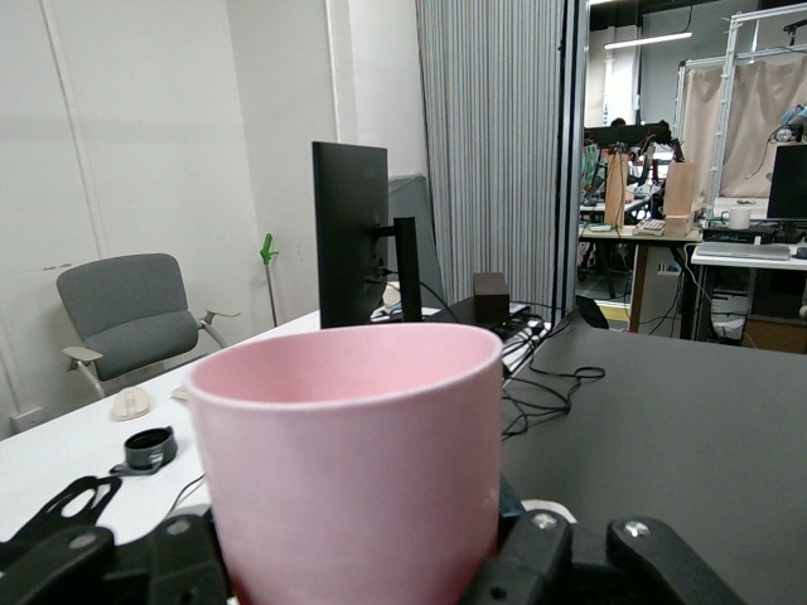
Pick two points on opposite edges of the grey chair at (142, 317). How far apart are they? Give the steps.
Physical size ≈ 43.8 cm
Edge pixels: (117, 257), (160, 360)
Size in the image = sqrt((160 - 117)^2 + (360 - 257)^2) = 112 px
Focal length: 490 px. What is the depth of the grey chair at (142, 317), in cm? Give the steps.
Distance = focal length * physical size / size in the image = 490 * 43.8 / 112 = 191.6 cm
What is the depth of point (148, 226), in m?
2.139
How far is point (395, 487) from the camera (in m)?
0.084
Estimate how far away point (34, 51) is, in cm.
174.3
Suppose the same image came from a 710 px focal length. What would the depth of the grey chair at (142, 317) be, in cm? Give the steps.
Distance = focal length * physical size / size in the image = 710 * 43.8 / 112 = 277.7 cm
